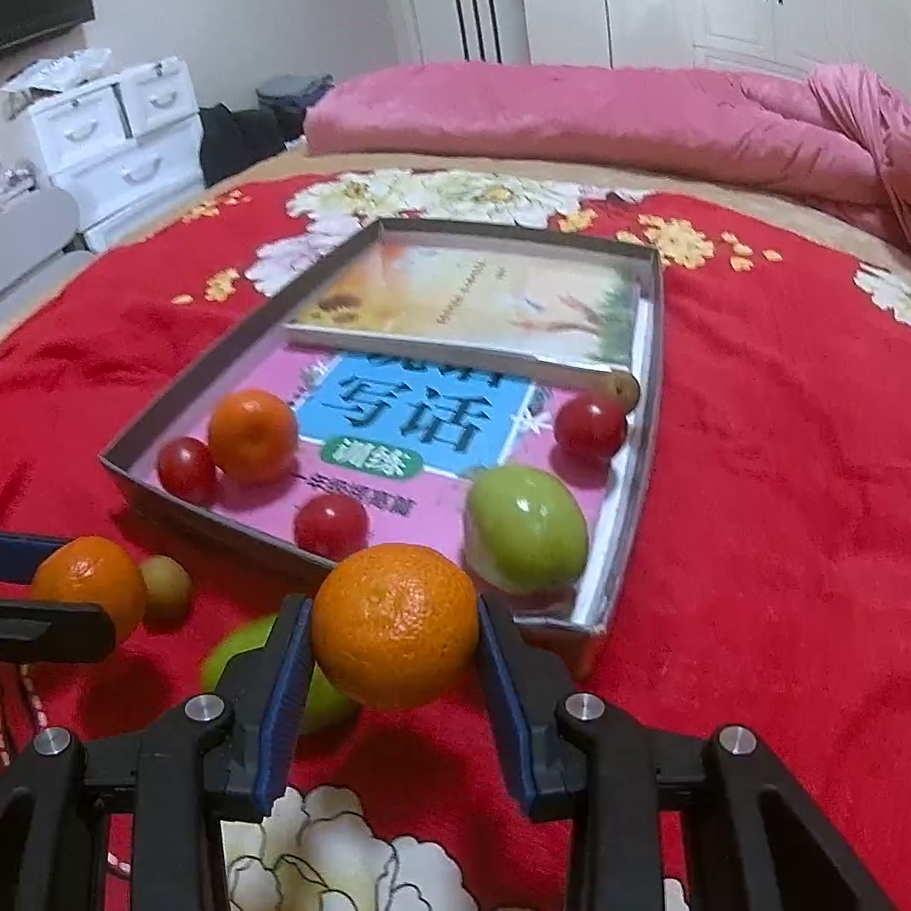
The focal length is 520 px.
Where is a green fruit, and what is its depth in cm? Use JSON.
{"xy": [523, 524], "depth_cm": 16.1}
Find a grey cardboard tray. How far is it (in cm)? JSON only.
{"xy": [575, 635], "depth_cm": 13.7}
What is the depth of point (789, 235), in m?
0.35
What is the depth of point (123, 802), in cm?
6.1
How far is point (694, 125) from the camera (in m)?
0.50
